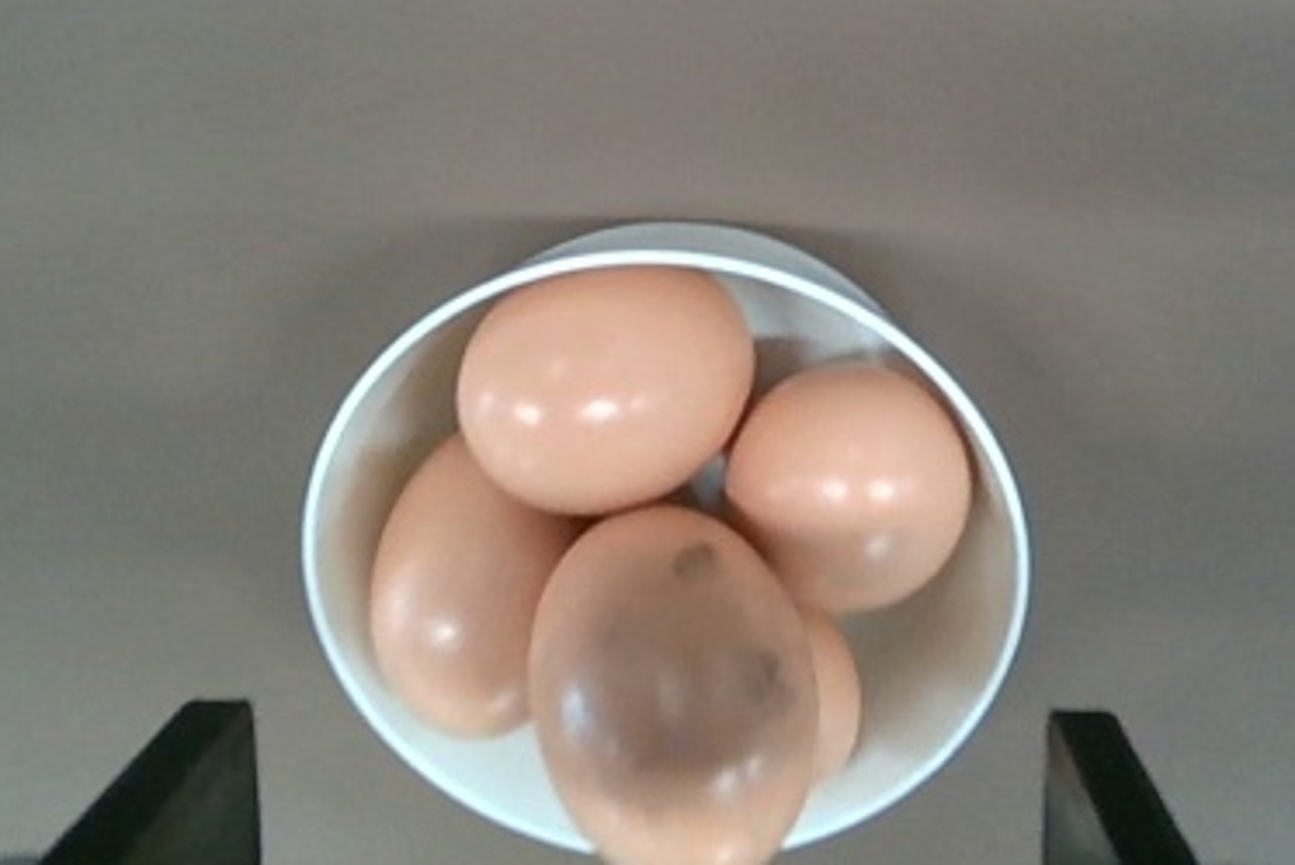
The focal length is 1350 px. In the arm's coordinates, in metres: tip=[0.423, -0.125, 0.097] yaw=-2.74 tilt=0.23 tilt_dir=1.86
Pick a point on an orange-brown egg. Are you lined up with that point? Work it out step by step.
Orange-brown egg: pixel (598, 380)
Spot straight below the gripper: (680, 580)
Offset right in the picture ≈ -0.013 m
Offset up in the picture ≈ 0.023 m
Picture right, in the arm's axes = (cos(yaw), sin(yaw)) = (cos(-2.74), sin(-2.74)) = (-0.920, -0.391)
Picture up, in the arm's axes = (-sin(yaw), cos(yaw)) = (0.391, -0.920)
Move = offset right · picture right + offset up · picture up = -0.013 · (-0.920, -0.391) + 0.023 · (0.391, -0.920) = (0.021, -0.016) m
New position = tip + move = (0.423, -0.125) + (0.021, -0.016) = (0.444, -0.141) m
Length of the move = √(0.021² + (-0.016)²) = 0.026 m
Lined up (within 0.02 m)? 0.026 ≥ 0.02, so no
